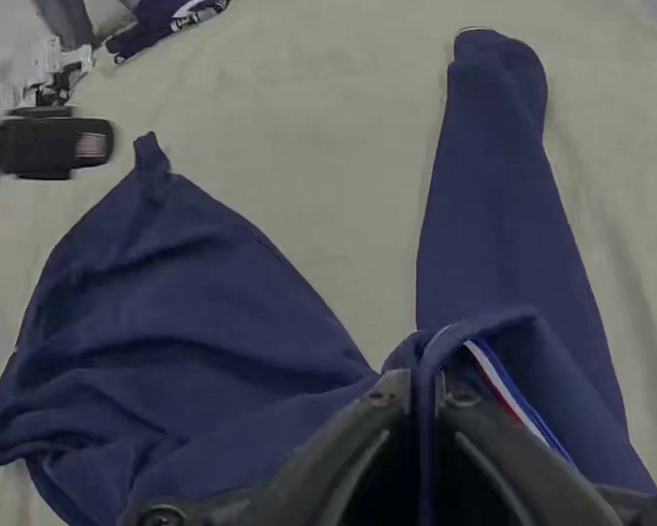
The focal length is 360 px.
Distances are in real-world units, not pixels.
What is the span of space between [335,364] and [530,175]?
161 mm

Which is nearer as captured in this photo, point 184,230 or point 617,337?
point 617,337

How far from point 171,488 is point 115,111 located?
55.1 centimetres

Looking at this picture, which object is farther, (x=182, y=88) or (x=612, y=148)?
(x=182, y=88)

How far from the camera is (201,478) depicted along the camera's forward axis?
0.17m

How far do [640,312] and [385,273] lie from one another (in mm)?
147

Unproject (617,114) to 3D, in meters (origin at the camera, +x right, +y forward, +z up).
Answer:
(0.215, 0.196, 0.113)

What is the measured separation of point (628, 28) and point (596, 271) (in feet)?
1.04

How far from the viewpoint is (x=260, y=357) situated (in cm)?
19.7

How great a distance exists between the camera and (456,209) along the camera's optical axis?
0.680 feet

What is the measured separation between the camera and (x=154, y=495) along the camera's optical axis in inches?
6.58

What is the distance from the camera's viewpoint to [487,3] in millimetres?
321

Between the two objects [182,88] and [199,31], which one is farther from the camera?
[199,31]

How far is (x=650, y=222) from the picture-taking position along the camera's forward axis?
0.16 m

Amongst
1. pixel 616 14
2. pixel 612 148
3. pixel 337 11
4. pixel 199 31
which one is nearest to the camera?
pixel 612 148

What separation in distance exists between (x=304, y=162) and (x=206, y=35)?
44.2cm

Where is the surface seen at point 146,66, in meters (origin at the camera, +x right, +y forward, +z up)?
(-0.360, 0.565, 0.342)

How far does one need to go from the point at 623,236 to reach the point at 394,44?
0.953 ft

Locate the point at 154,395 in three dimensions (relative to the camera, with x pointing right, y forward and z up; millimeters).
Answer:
(-115, 212, -85)

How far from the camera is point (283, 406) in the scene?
177mm

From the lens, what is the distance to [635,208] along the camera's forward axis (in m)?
0.16

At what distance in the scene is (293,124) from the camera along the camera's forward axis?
1.001 feet

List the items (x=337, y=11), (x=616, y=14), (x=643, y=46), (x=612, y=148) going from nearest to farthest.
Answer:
(x=612, y=148) < (x=643, y=46) < (x=616, y=14) < (x=337, y=11)
